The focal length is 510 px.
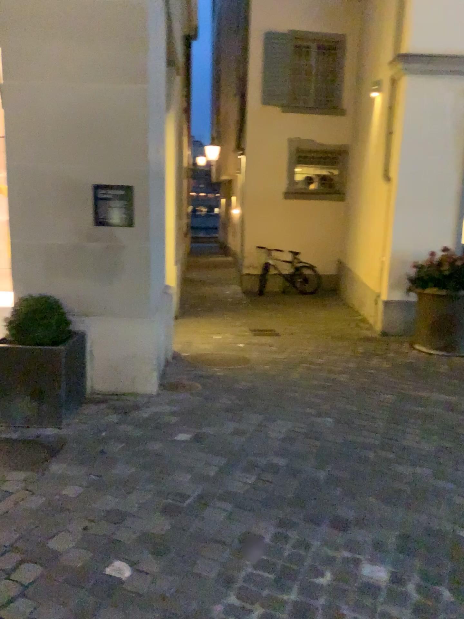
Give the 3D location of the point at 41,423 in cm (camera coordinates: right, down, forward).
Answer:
(-116, 74, 311)

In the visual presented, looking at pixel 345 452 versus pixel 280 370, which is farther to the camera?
pixel 280 370

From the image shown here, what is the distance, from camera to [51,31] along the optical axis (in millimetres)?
3334

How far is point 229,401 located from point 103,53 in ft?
8.34

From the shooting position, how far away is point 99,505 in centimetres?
229

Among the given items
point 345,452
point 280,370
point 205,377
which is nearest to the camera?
point 345,452

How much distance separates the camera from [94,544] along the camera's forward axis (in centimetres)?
202

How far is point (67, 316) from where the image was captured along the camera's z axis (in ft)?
11.9

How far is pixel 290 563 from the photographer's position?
1.97 metres

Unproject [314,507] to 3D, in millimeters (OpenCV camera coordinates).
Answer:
(389, 959, 2383)

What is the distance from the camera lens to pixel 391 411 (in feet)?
12.2

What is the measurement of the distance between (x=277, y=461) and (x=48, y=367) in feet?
4.91

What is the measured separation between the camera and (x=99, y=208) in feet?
11.6

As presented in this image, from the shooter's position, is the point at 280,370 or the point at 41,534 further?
the point at 280,370

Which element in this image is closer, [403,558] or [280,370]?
[403,558]

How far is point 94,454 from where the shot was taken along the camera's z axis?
2783mm

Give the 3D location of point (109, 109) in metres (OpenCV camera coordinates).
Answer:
(-0.82, -1.30, 3.41)

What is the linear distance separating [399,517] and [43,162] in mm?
3046

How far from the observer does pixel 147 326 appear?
3.69 meters

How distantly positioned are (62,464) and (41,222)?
1727 millimetres

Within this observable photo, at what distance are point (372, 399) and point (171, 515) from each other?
2.20m

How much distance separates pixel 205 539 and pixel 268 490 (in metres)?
0.51

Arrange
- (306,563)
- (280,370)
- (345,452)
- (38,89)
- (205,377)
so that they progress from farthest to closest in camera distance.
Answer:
1. (280,370)
2. (205,377)
3. (38,89)
4. (345,452)
5. (306,563)
